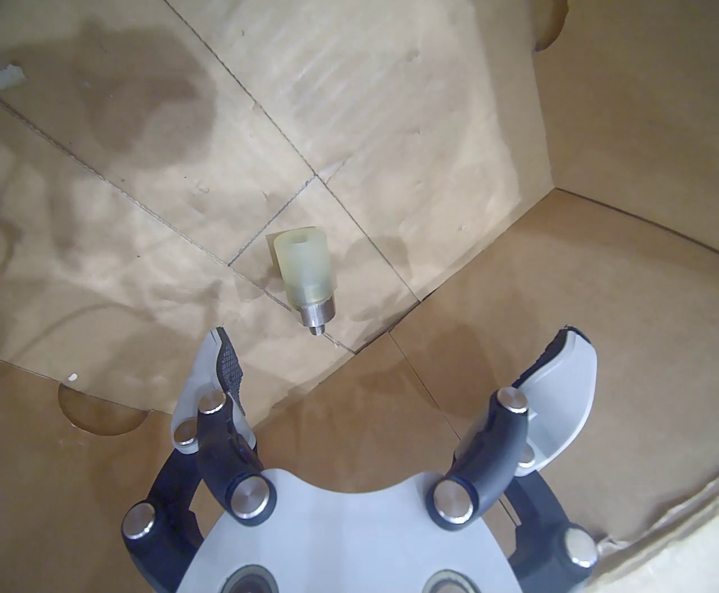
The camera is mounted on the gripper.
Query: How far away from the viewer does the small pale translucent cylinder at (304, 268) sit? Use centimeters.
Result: 12.7 centimeters from the camera.
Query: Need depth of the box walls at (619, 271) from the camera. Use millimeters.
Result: Looks like 123 millimeters.
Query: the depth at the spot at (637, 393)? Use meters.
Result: Approximately 0.100 meters.
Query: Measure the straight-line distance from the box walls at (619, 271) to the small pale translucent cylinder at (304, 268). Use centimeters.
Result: Close to 15.1 centimeters.
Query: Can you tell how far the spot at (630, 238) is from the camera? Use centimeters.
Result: Maybe 12.5 centimeters.
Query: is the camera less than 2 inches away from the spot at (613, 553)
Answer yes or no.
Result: No
